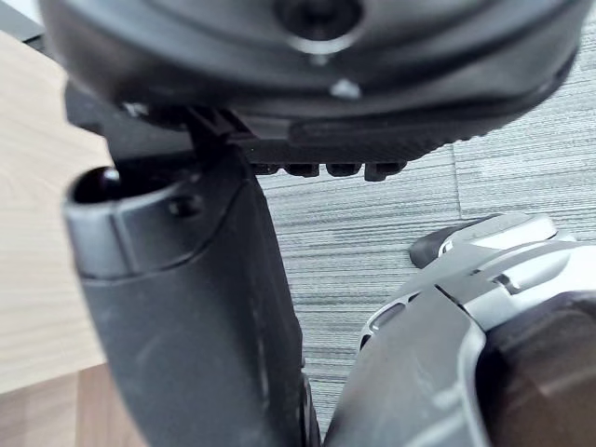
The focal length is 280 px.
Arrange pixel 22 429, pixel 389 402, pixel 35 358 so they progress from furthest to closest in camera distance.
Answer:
pixel 22 429 > pixel 35 358 > pixel 389 402

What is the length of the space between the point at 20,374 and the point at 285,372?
47.3cm

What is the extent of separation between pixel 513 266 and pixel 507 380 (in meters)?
0.041

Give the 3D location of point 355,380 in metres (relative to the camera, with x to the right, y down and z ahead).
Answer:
(0.015, 0.045, 0.084)

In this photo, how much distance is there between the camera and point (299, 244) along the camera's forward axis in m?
0.671

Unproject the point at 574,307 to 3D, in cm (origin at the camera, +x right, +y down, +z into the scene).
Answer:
(8.7, 2.6, 9.0)

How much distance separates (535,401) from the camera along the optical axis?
0.083 m

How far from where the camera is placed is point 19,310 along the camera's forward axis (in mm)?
351

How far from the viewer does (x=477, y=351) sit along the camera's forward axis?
0.084 meters

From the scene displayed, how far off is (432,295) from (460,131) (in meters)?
0.054

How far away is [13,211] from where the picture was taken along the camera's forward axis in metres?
0.354

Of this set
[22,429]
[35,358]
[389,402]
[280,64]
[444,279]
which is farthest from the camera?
[22,429]

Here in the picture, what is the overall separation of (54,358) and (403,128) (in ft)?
1.724

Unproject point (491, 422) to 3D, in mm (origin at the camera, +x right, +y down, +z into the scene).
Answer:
(42, 43, 62)

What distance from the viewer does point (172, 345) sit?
0.166 ft

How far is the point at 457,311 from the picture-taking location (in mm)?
81

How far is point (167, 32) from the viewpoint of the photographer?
0.041 metres

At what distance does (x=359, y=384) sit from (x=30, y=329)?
47.1cm

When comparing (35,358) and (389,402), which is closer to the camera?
(389,402)

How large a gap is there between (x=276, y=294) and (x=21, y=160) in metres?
0.486

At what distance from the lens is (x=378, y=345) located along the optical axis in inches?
3.46

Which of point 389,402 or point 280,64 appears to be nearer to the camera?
point 280,64

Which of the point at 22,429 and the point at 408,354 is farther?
the point at 22,429
